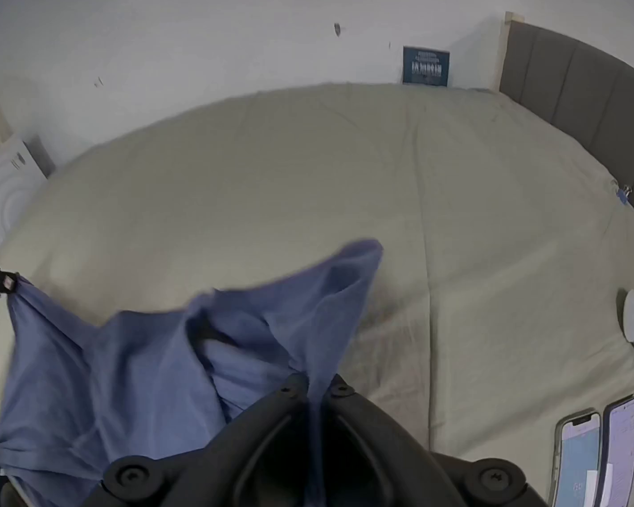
Prompt: How much more remote from the camera is point column 187, row 66 than point column 505, row 201? No need to be exact. Reply in plain English.
Response: Around 39 cm, I think.

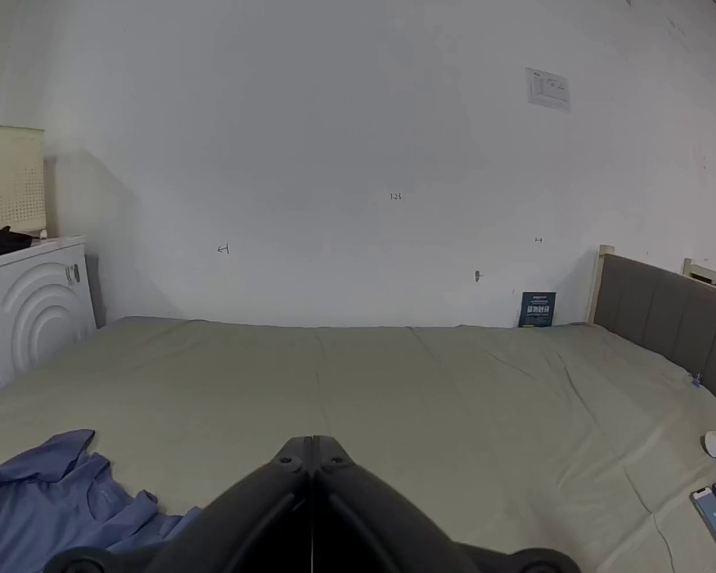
Prompt: How much more remote from the camera is point column 532, row 404 than point column 143, row 472? No need to be exact. Reply in plain English.
Response: Around 27 cm, I think.

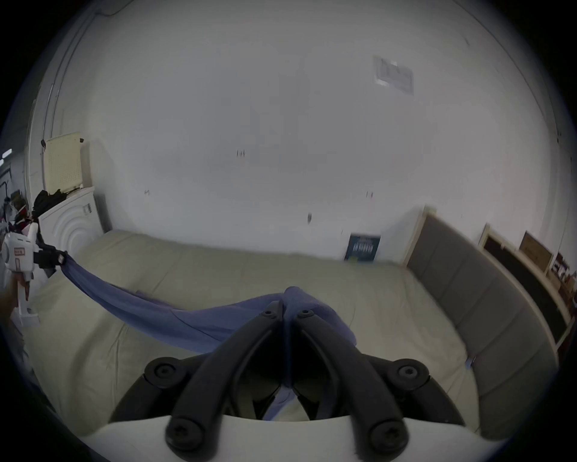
Prompt: How much more remote from the camera is point column 159, row 181 than point column 245, row 135? No need to be exact. Reply in plain English.
Response: Around 10 cm, I think.

